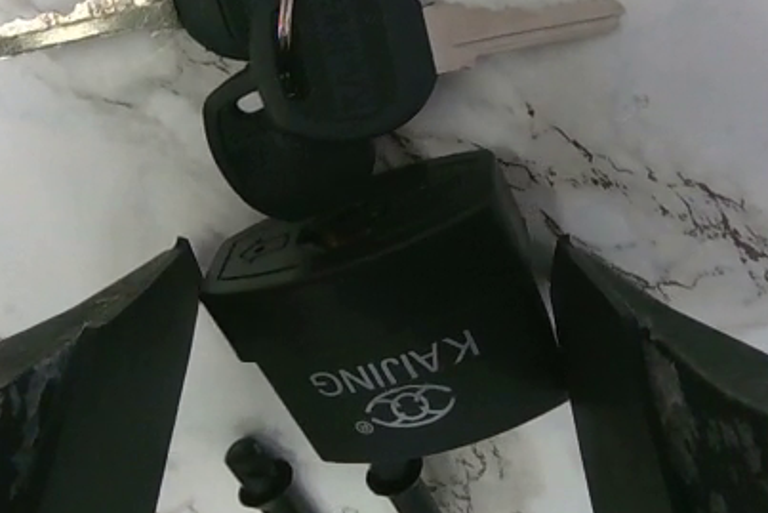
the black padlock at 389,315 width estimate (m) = 0.051
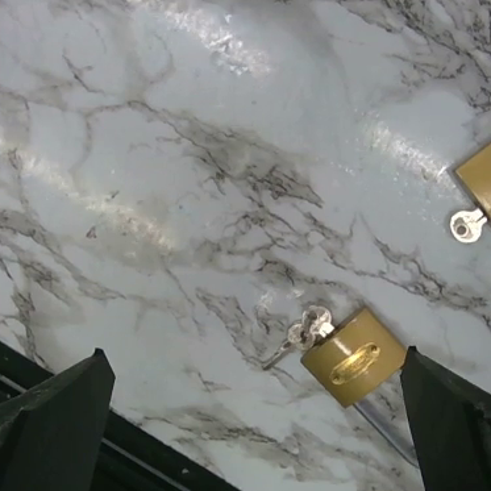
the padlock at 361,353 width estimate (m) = 0.057
